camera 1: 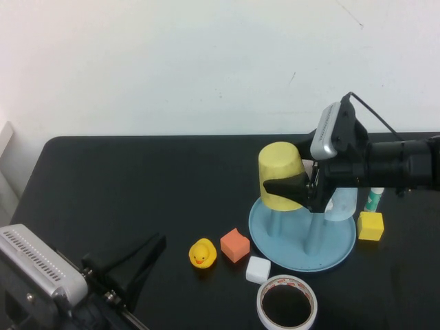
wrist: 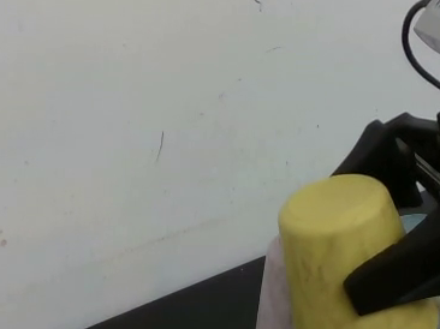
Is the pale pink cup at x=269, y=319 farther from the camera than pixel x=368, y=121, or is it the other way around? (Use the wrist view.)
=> pixel x=368, y=121
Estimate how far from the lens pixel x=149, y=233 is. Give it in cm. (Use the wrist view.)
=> 64.9 cm
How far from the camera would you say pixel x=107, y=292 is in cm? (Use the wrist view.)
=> 64.0 cm
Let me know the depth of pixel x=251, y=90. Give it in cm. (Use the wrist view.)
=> 66.7 cm
